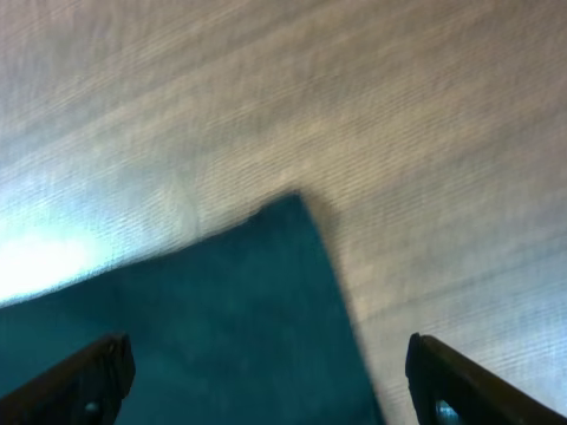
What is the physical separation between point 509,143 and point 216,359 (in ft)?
0.566

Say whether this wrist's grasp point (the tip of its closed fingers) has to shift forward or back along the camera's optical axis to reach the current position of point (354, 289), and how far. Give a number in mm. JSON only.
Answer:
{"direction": "forward", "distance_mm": 89}

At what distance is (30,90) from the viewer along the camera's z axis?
203mm

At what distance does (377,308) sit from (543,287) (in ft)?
0.241

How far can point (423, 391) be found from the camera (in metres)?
0.088

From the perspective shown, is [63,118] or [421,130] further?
[63,118]

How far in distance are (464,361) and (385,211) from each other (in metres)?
0.110

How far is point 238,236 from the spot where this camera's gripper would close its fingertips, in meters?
0.100

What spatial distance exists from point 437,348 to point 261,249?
4.53 inches

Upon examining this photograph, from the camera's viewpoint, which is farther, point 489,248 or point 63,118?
point 63,118

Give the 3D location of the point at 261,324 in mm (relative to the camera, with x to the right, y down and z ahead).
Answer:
(-11, 55, 189)

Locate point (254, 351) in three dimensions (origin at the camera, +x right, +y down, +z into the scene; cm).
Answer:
(-1.4, 6.9, 18.9)

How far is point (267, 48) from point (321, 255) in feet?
0.344

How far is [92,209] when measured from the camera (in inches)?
7.84

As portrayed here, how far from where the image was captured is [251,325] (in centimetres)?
18.9

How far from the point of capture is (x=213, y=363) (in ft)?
0.629

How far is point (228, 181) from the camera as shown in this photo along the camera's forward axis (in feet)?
0.626

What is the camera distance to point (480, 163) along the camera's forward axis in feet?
0.581

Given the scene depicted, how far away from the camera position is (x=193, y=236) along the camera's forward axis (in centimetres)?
19.3

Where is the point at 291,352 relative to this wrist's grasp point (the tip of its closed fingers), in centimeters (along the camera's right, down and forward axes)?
(0.7, 3.4, 9.2)

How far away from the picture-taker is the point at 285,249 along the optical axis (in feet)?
0.615

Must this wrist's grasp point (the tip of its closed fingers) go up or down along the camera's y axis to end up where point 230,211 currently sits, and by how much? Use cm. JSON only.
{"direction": "up", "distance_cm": 3.5}

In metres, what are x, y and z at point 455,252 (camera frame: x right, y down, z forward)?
(0.079, 0.018, 0.178)

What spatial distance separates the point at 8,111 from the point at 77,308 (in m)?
0.115
